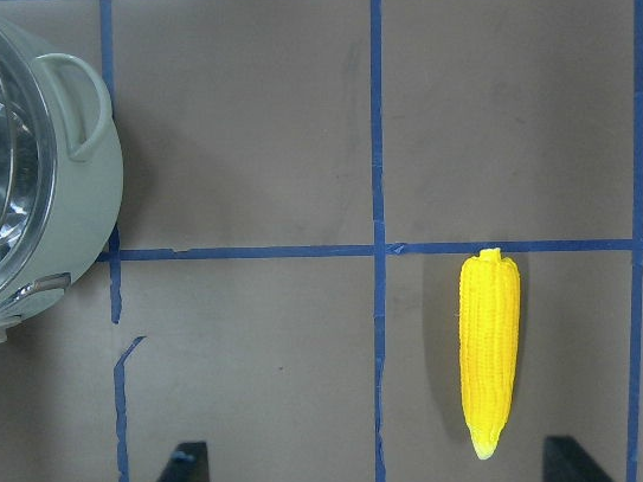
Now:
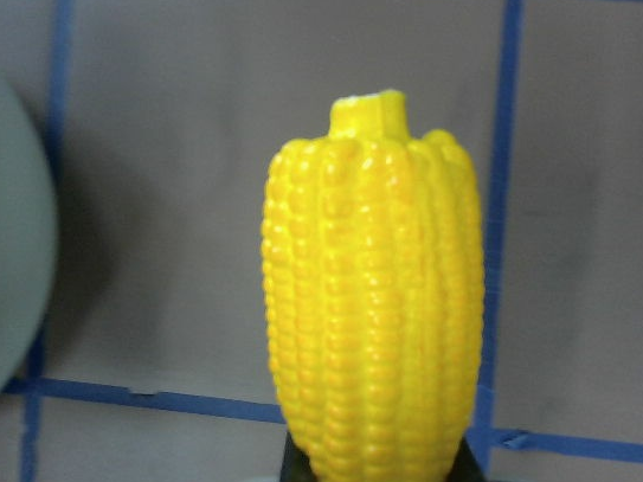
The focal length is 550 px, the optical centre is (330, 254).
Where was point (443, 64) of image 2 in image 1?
[335, 34]
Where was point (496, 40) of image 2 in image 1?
[364, 17]
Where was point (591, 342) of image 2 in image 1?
[437, 189]
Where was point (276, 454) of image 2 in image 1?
[263, 276]
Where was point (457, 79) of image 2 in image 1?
[344, 43]
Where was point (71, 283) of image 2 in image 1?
[128, 190]
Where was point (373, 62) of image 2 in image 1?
[294, 37]
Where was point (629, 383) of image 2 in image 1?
[461, 210]
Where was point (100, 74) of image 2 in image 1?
[129, 60]
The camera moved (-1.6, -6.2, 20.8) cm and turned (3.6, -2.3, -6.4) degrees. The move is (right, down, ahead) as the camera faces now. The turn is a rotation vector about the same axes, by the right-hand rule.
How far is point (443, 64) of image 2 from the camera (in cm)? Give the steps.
Match in image 1: (335, 34)
Lens distortion: small
Corrected for the turn = (335, 34) rotated by (-3.6, 2.3, 6.4) degrees = (379, 76)
Disparity in x = 379 - 443 = -64 px
Pixels from centre = 379 - 330 = 49 px
Depth = (focal length · move right - pixels from centre · move ahead) / disparity = (550 · (-1.6) - 49 · 20.8) / (-64) = (-880 - 1019.2) / (-64) = -1899.2 / (-64) = 29.7 cm
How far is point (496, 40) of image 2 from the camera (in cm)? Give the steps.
Match in image 1: (364, 17)
Lens distortion: small
Corrected for the turn = (364, 17) rotated by (-3.6, 2.3, 6.4) degrees = (409, 62)
Disparity in x = 409 - 496 = -87 px
Pixels from centre = 409 - 330 = 79 px
Depth = (focal length · move right - pixels from centre · move ahead) / disparity = (550 · (-1.6) - 79 · 20.8) / (-87) = (-880 - 1643.2) / (-87) = -2523.2 / (-87) = 29.0 cm
